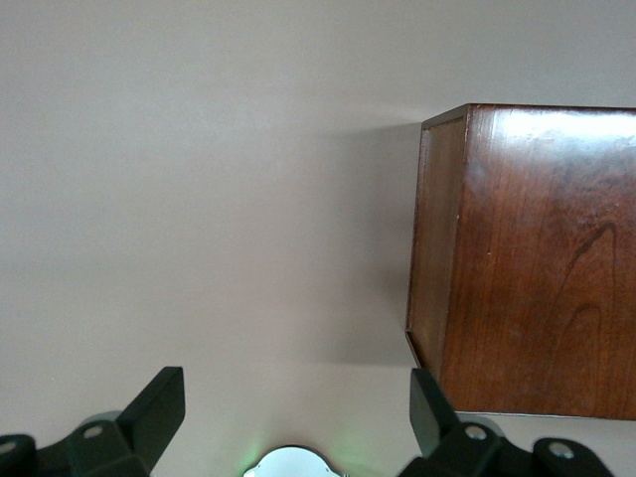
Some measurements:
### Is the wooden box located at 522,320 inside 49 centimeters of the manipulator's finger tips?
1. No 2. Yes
2

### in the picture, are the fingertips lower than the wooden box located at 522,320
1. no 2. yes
2

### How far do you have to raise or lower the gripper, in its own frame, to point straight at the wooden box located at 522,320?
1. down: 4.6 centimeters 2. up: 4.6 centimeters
1

